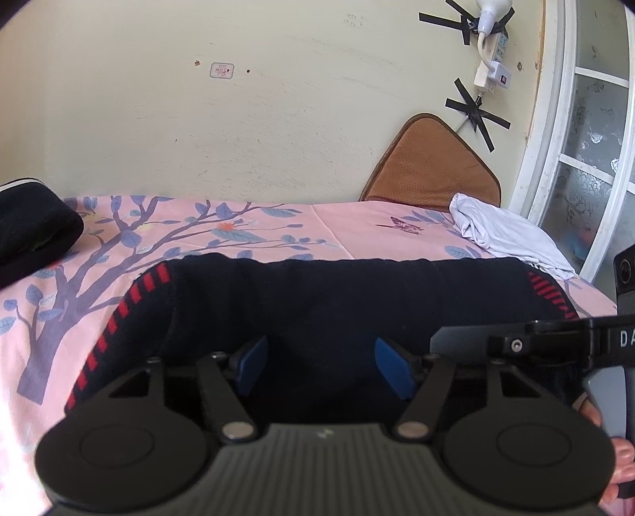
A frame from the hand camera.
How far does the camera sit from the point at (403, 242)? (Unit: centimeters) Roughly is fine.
The point at (403, 242) sits about 37 centimeters away.

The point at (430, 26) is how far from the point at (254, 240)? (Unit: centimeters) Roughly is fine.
Just about 48 centimeters.

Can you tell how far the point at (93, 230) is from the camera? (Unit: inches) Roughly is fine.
Looks like 11 inches.

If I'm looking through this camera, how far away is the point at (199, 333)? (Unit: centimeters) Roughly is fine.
12 centimeters.

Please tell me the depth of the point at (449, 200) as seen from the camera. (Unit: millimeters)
That's 547 millimeters.

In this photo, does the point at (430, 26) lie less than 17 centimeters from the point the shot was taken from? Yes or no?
no

